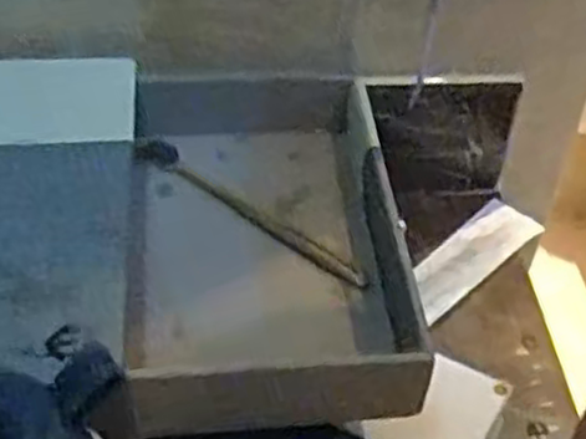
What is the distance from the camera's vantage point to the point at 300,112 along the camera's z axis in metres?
0.630

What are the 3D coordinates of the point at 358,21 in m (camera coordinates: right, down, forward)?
(0.044, -0.132, 0.611)

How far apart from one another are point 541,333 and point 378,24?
0.236m

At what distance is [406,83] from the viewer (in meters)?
0.631

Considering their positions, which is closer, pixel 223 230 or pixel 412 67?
pixel 223 230

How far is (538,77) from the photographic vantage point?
2.185ft

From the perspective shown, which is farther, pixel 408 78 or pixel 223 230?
pixel 408 78

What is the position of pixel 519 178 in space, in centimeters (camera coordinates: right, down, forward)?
(18.0, -3.3, 72.1)

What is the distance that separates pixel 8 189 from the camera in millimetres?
512

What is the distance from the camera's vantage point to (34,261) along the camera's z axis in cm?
48.4

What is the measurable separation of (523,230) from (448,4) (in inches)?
7.34

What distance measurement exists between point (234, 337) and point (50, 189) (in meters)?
0.129

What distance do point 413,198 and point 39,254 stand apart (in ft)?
1.031

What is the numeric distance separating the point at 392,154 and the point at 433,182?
0.048 m

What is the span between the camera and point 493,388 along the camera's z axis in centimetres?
57.4

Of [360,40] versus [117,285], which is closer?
[117,285]

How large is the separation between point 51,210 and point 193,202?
10.2 centimetres

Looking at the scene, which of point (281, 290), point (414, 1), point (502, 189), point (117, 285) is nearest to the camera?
point (117, 285)

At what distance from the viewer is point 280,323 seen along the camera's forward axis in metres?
0.528

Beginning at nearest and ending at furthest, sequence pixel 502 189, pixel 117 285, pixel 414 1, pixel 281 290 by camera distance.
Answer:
pixel 117 285 → pixel 281 290 → pixel 414 1 → pixel 502 189

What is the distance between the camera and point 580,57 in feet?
2.182

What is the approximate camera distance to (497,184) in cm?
71.9

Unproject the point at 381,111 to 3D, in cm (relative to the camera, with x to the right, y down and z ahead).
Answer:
(6.2, -7.6, 64.1)
